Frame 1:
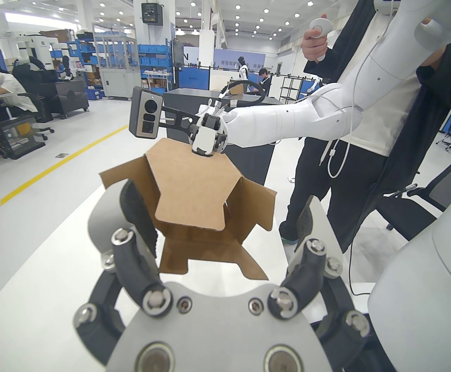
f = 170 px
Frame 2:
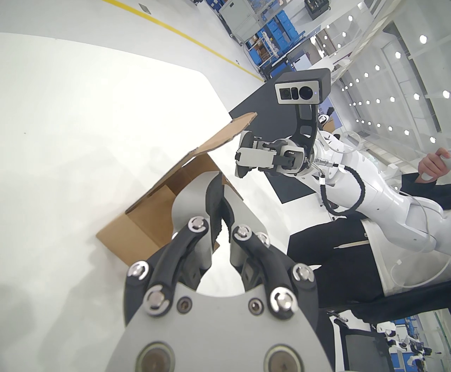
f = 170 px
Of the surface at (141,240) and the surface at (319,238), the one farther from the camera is the surface at (319,238).
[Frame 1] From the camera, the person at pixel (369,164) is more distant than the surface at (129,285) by 48 cm.
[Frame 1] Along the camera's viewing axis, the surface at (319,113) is 39 cm out.
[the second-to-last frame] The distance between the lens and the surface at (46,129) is 250 cm.
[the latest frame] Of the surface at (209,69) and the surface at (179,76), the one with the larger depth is the surface at (209,69).
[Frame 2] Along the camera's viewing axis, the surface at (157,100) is 33 cm out.
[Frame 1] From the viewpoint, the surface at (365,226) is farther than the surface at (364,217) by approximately 82 cm.
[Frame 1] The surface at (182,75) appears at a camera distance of 580 cm.
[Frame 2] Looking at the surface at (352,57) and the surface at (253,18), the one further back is the surface at (352,57).
